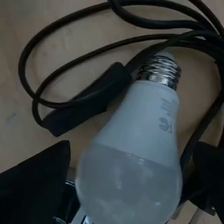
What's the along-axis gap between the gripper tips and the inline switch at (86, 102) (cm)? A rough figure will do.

3

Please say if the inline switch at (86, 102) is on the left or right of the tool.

left

